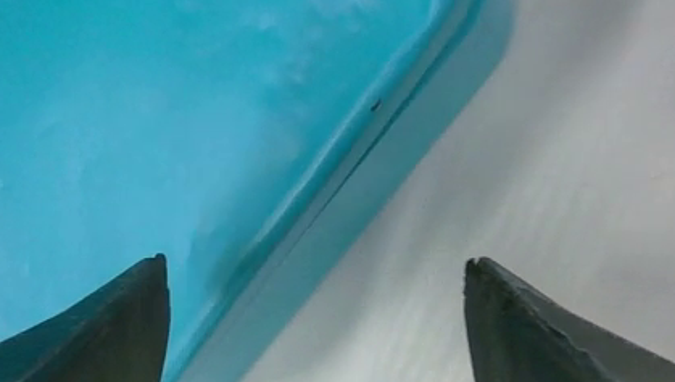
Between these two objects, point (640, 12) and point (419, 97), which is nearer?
point (419, 97)

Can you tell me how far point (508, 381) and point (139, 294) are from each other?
65mm

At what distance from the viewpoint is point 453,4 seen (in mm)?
144

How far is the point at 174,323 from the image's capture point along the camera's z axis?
0.547 ft

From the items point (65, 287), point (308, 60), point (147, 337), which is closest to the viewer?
point (147, 337)

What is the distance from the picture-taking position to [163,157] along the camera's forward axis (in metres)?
0.171

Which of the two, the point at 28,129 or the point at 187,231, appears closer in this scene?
the point at 187,231

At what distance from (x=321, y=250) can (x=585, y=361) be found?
12.7 cm

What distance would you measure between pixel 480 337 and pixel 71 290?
4.23 inches

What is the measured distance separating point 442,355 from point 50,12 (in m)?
0.150

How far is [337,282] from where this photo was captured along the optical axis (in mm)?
225

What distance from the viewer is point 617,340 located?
9.8 centimetres

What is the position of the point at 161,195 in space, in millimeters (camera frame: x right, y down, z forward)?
(-43, 1, 171)

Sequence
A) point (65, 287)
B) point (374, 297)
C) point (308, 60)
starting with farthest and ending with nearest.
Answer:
point (374, 297) → point (65, 287) → point (308, 60)

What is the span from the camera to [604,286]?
0.649 feet

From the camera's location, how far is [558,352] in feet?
0.305

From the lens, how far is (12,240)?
189mm

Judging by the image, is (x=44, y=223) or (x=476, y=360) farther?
(x=44, y=223)

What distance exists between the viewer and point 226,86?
164 mm

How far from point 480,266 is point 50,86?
0.124 metres

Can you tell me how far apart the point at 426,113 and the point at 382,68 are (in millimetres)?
65

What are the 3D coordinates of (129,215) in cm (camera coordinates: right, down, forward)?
(-5.2, 0.6, 17.4)

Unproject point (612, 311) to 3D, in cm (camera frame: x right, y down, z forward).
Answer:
(7.7, 3.4, 19.7)
